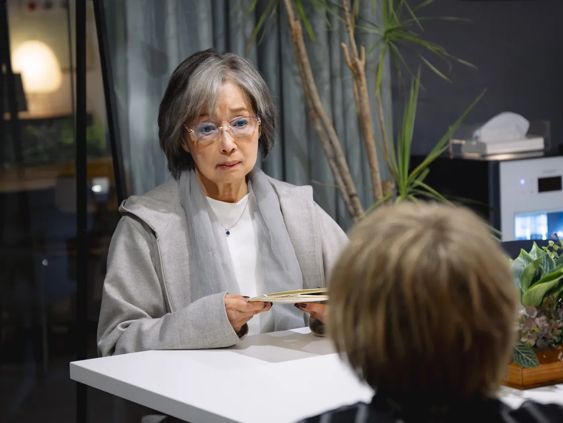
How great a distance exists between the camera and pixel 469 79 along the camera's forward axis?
3.92 metres

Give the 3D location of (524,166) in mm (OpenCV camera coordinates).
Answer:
(1041, -191, 3341)

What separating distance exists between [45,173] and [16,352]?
0.67m

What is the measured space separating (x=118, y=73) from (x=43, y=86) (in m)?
0.30

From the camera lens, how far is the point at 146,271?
1.99 m

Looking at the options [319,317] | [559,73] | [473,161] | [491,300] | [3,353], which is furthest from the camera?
[559,73]

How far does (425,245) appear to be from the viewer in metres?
0.79

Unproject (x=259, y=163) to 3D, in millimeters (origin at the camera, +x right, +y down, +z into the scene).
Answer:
(-93, -202, 3281)

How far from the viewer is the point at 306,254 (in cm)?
216

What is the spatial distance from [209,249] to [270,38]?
1.53 metres

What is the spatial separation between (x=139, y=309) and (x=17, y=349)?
44.7 inches

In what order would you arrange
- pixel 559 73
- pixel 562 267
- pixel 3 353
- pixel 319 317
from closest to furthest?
1. pixel 562 267
2. pixel 319 317
3. pixel 3 353
4. pixel 559 73

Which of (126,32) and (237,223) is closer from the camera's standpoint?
(237,223)

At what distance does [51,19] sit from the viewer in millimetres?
2842

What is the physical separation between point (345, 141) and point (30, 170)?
4.52 ft

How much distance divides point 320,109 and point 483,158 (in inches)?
30.4

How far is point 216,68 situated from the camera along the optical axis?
212cm

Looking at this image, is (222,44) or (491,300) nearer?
(491,300)

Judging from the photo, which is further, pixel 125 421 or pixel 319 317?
pixel 125 421

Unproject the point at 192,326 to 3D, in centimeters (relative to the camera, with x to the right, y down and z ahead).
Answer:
(-20, 26, 179)

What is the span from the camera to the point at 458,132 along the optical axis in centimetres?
376

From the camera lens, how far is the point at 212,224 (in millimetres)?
2138

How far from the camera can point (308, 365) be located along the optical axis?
1.59 meters
